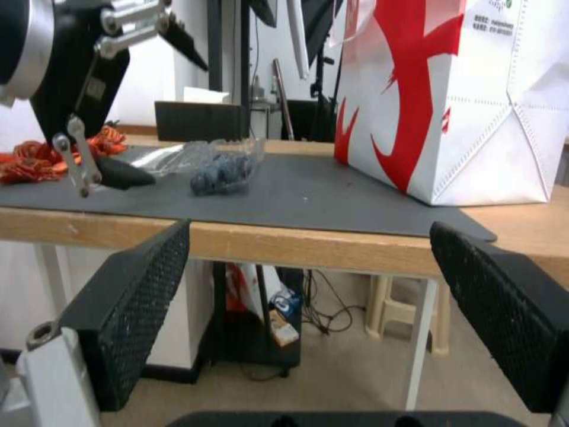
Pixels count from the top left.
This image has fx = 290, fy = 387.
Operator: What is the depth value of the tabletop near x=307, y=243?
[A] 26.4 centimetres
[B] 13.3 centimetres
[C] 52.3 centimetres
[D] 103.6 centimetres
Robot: [A] 26.4 centimetres
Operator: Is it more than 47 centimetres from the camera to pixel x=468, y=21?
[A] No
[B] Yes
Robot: [A] No
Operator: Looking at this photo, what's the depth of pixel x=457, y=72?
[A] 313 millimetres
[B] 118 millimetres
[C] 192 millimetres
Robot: [A] 313 millimetres
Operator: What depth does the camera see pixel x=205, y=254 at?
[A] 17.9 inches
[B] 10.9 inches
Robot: [B] 10.9 inches
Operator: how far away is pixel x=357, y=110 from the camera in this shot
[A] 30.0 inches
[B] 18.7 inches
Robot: [B] 18.7 inches
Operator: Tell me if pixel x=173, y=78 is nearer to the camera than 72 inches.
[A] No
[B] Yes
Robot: [B] Yes
